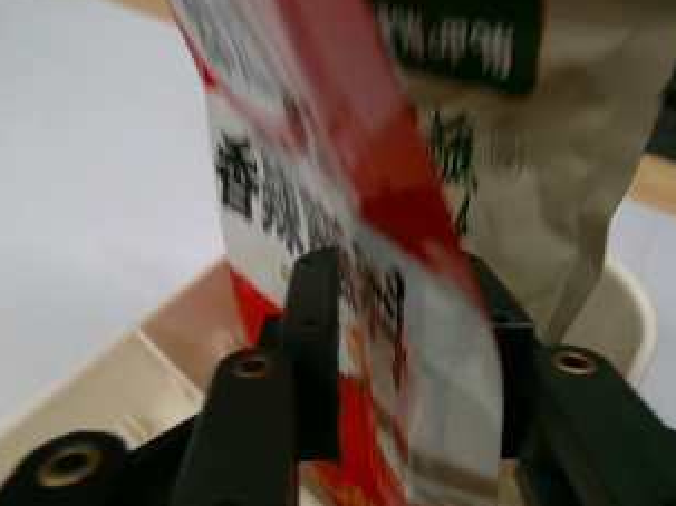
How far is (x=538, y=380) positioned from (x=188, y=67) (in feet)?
1.310

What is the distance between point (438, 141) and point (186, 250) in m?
0.175

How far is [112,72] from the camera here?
1.311ft

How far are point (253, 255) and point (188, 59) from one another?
1.039ft

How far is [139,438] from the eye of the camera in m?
0.194

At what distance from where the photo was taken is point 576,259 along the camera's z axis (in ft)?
0.407

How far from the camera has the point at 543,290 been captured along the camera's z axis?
5.26 inches

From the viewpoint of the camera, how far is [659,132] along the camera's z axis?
1352 millimetres

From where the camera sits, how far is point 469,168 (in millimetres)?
136

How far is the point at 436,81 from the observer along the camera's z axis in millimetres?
128

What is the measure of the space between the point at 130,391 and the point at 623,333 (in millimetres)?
168

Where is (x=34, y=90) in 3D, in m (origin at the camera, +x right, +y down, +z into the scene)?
(-0.242, -0.130, 0.387)

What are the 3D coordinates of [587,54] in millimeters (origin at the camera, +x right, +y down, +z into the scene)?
(50, -40, 96)

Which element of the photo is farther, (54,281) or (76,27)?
(76,27)

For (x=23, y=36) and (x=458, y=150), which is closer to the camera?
(x=458, y=150)

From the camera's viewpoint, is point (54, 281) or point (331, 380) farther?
point (54, 281)

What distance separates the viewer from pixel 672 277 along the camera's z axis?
0.801 feet

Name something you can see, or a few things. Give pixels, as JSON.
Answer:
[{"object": "tray", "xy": [41, 431]}, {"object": "bag", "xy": [364, 210]}]
